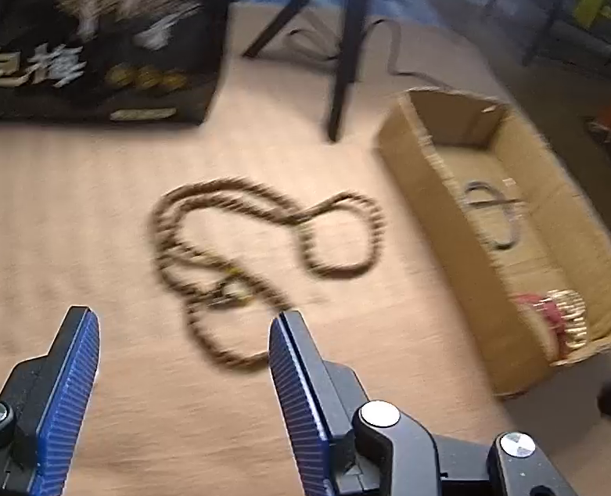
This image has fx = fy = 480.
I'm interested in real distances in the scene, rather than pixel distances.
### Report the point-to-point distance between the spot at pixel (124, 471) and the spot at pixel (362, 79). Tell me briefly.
Approximately 17.7 inches.

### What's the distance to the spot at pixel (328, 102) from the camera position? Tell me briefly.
Somewhere near 18.2 inches.

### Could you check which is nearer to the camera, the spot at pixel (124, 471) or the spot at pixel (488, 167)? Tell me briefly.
That's the spot at pixel (124, 471).

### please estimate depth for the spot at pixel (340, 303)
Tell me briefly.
12.7 inches, roughly.

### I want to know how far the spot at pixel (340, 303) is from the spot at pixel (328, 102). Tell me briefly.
8.9 inches

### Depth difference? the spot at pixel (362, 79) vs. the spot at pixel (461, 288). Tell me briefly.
It's 6.4 inches farther away.

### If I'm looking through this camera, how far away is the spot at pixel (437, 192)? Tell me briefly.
14.0 inches from the camera.

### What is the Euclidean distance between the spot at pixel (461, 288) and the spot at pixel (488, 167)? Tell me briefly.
The distance is about 7.5 inches.

